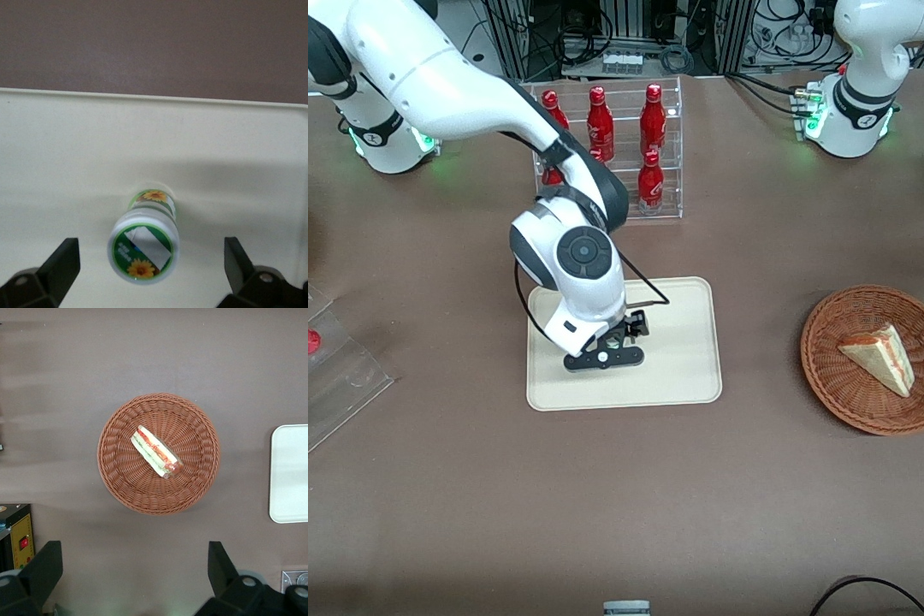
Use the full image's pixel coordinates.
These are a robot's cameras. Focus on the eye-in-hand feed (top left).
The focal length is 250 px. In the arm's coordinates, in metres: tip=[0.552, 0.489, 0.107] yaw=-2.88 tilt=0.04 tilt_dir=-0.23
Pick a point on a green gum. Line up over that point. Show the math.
Green gum: at (143, 247)
Spot straight below the gripper: (156, 224)
Error right in the picture ≈ -0.009 m
Error up in the picture ≈ -0.017 m
Picture right, in the arm's axes = (cos(yaw), sin(yaw)) = (cos(-2.88), sin(-2.88)) = (-0.966, -0.259)
Picture up, in the arm's axes = (-sin(yaw), cos(yaw)) = (0.259, -0.966)
Move = error right × picture right + error up × picture up = -0.009 × (-0.966, -0.259) + (-0.017) × (0.259, -0.966) = (0.004, 0.019) m
Goal = tip + move = (0.552, 0.489) + (0.004, 0.019) = (0.556, 0.508) m
Distance to move = √(0.004² + 0.019²) = 0.019 m
Lined up before moving (within 0.02 m)? 0.019 < 0.02, so yes
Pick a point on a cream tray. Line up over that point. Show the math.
Cream tray: at (56, 141)
Spot straight below the gripper: (156, 224)
Error right in the picture ≈ -0.110 m
Error up in the picture ≈ 0.056 m
Picture right, in the arm's axes = (cos(yaw), sin(yaw)) = (cos(-2.88), sin(-2.88)) = (-0.966, -0.259)
Picture up, in the arm's axes = (-sin(yaw), cos(yaw)) = (0.259, -0.966)
Move = error right × picture right + error up × picture up = -0.110 × (-0.966, -0.259) + 0.056 × (0.259, -0.966) = (0.121, -0.026) m
Goal = tip + move = (0.552, 0.489) + (0.121, -0.026) = (0.673, 0.463) m
Distance to move = √(0.121² + (-0.026)²) = 0.124 m
Lined up before moving (within 0.02 m)? 0.124 ≥ 0.02, so no
